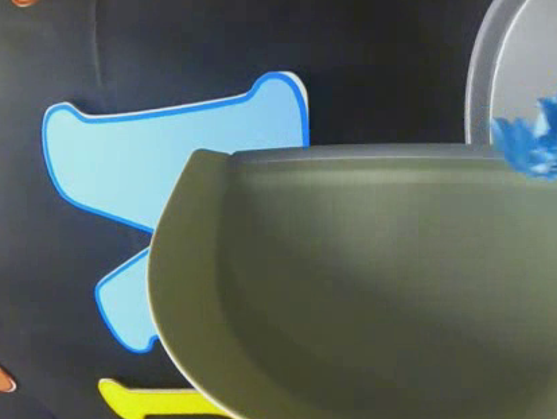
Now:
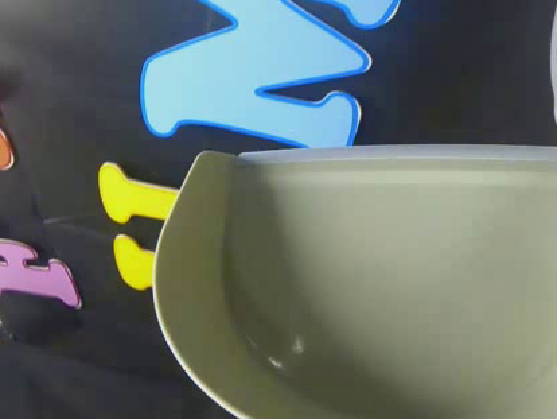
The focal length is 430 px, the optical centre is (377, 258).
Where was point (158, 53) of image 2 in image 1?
[102, 280]
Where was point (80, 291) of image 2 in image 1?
out of view
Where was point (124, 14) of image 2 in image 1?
[51, 243]
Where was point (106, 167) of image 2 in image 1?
[104, 382]
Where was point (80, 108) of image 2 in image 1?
[54, 336]
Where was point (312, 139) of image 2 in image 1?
hidden
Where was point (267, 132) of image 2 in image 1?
hidden
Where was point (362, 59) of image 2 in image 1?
hidden
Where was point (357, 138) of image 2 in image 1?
hidden
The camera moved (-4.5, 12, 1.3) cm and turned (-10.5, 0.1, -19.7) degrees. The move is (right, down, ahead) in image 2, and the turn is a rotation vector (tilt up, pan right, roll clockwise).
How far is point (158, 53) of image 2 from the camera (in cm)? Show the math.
In image 1: (102, 280)
Lens distortion: too large to triangulate
Depth: about 44.8 cm
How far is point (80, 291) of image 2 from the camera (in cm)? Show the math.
In image 1: out of view, so can't triangulate
Depth: about 80.7 cm
